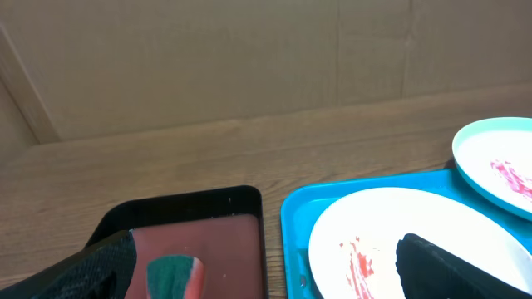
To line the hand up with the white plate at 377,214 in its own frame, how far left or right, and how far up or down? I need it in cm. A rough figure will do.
right: 13 centimeters, down: 13 centimeters
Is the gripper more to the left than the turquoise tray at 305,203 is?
yep
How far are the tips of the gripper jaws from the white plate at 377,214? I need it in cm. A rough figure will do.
about 25 centimeters
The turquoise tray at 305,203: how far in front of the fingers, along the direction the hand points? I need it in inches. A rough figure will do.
about 8 inches
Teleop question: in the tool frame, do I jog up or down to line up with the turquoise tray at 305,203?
down
